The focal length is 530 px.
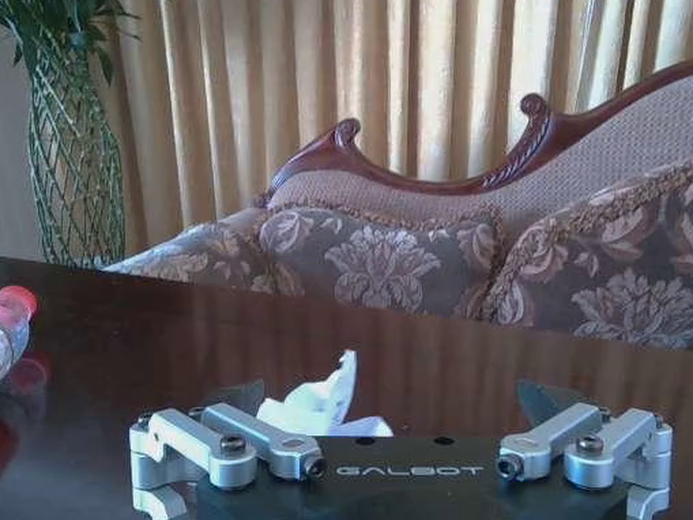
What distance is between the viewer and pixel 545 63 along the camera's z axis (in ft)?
6.185

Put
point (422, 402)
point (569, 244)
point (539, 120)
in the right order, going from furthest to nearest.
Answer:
point (539, 120)
point (569, 244)
point (422, 402)

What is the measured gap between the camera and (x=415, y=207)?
5.240 feet

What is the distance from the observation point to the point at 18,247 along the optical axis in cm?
267.5

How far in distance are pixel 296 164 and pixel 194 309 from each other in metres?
1.325

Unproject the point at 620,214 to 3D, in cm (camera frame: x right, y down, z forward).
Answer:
(65.2, -10.9, 124.2)

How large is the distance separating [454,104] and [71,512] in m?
2.018

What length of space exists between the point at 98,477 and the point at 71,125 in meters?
1.874

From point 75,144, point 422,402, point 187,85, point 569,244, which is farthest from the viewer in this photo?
point 187,85

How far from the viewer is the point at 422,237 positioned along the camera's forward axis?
146.3 centimetres

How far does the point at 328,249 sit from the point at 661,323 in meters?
0.851

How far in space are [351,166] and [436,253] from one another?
1.532 feet

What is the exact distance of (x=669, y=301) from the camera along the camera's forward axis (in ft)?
3.882

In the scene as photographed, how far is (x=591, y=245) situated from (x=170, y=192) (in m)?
2.044

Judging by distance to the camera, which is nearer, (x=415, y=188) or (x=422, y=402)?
(x=422, y=402)

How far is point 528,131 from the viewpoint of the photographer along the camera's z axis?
1.523m

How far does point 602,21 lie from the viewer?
180.6cm

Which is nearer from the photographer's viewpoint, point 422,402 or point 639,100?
point 422,402

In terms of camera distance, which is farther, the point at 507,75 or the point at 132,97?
the point at 132,97

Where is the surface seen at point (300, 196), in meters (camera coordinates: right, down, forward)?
(-0.141, -0.196, 1.666)

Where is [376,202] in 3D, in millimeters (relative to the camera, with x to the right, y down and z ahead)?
(94, -177, 1639)

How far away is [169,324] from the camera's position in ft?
1.601

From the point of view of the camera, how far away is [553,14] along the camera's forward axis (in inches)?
72.30
